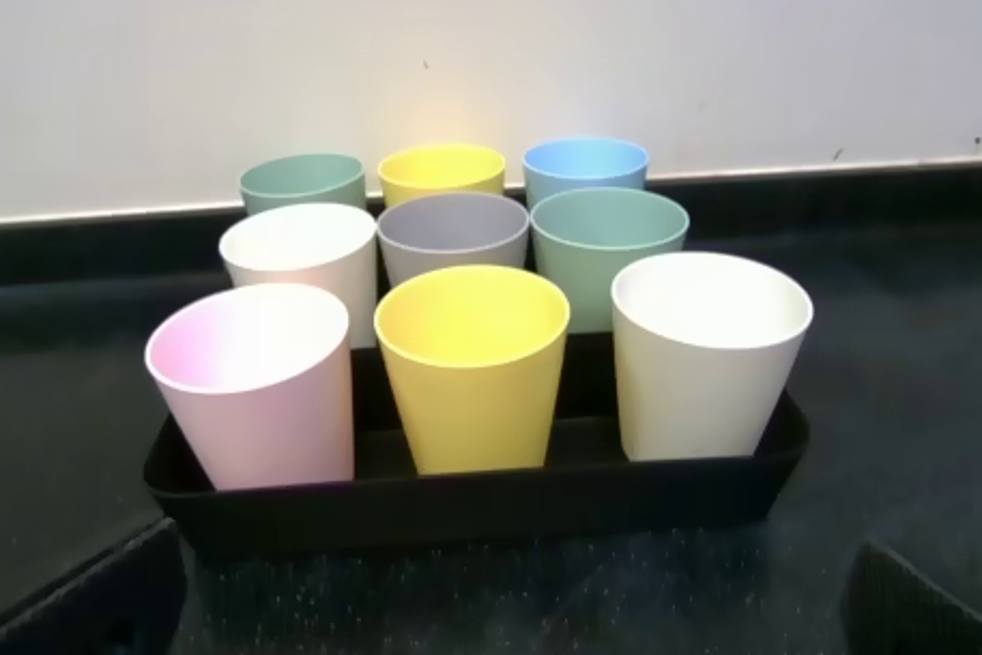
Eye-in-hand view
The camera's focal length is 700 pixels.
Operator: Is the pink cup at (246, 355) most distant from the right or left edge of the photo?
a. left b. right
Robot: b. right
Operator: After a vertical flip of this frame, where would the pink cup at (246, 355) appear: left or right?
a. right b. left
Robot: b. left
